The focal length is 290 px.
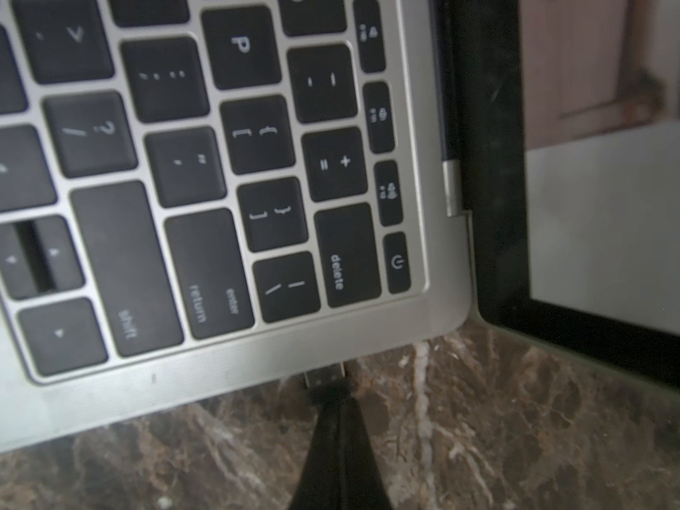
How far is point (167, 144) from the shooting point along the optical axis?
6.8 centimetres

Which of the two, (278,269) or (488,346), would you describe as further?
(488,346)

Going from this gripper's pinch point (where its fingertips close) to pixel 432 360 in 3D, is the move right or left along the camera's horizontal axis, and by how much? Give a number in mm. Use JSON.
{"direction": "right", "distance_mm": 33}

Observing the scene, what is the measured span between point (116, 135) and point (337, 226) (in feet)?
0.185

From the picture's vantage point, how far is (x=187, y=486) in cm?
9.2

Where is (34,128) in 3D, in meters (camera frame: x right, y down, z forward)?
(-0.068, -0.026, 0.063)

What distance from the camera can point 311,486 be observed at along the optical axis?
0.201 feet

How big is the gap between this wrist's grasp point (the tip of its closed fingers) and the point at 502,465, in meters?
0.075

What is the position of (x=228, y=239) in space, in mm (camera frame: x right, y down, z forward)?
(-29, -4, 74)

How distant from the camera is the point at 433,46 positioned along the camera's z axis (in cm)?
7.7

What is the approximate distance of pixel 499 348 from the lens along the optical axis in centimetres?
10.7

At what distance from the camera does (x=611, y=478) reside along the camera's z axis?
130mm

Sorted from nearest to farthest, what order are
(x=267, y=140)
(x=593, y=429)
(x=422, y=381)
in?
(x=267, y=140), (x=422, y=381), (x=593, y=429)

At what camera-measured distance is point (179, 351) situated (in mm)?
76

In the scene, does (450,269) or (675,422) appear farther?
(675,422)

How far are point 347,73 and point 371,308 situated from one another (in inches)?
2.36

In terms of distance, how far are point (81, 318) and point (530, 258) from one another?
0.113 m

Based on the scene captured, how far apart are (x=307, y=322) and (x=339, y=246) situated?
0.073 feet

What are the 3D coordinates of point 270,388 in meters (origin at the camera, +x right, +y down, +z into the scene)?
(-0.022, 0.040, 0.092)

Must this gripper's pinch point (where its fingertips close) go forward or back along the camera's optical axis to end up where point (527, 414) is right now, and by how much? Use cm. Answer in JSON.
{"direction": "forward", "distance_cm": 1.9}

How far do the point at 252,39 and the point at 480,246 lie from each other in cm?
7.8

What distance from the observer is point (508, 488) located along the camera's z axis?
0.390ft

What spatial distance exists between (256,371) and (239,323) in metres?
0.014

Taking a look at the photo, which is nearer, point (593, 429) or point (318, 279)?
point (318, 279)

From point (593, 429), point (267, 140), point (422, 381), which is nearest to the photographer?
point (267, 140)

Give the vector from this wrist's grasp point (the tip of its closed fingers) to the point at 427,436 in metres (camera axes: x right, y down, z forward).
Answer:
(0.032, 0.013, 0.011)

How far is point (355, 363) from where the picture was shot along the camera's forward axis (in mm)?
97
